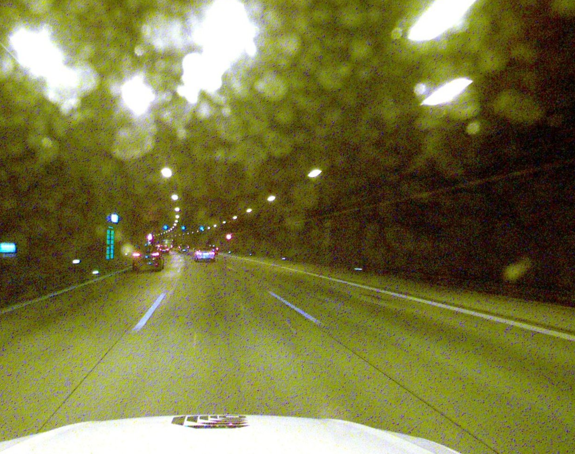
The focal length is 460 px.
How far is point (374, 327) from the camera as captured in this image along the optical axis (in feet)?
28.4

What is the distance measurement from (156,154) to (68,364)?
13214 millimetres

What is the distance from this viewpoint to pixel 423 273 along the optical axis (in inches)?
835

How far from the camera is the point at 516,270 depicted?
15468 mm

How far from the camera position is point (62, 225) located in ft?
64.4

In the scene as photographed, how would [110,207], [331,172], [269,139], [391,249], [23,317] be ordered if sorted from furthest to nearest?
1. [110,207]
2. [391,249]
3. [331,172]
4. [269,139]
5. [23,317]

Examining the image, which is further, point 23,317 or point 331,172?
point 331,172

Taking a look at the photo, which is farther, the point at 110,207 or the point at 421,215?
the point at 110,207

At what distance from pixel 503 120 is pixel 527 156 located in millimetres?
1469

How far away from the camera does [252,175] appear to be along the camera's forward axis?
906 inches

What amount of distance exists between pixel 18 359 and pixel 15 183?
10738 millimetres

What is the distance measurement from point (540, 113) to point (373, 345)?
9008 mm

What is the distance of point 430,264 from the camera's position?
20.6m

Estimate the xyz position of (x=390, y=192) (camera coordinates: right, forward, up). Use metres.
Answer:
(4.62, 23.14, 1.58)

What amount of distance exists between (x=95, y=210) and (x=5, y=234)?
44.7 feet

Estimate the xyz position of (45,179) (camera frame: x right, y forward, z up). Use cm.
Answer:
(-990, 1719, 195)

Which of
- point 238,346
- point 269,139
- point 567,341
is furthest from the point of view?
point 269,139

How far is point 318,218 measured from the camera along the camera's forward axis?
3635 centimetres

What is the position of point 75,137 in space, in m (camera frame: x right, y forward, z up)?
(-7.27, 14.55, 3.01)

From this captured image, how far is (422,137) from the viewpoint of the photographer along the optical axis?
51.0 ft

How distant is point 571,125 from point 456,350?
910cm

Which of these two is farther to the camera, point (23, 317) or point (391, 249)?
point (391, 249)

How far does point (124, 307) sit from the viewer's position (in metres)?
11.0
